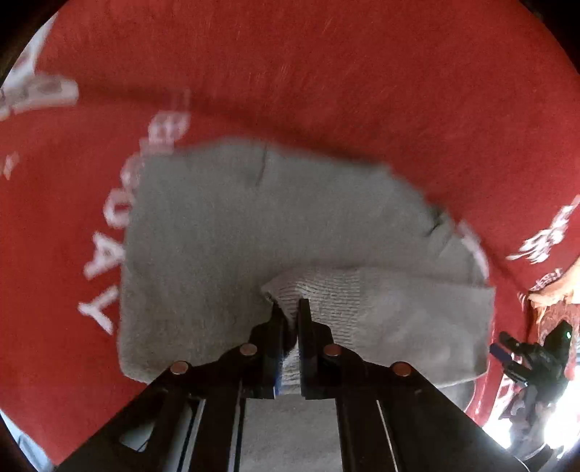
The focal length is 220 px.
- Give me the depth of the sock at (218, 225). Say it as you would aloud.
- seventeen centimetres
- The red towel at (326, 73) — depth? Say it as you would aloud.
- thirteen centimetres
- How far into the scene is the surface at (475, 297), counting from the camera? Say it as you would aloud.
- twenty-two centimetres
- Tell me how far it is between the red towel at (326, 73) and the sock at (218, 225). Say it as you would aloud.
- fourteen centimetres
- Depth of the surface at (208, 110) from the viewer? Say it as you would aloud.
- nineteen centimetres
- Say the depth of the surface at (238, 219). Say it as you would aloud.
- seventeen centimetres
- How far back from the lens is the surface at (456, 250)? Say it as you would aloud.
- twenty-six centimetres
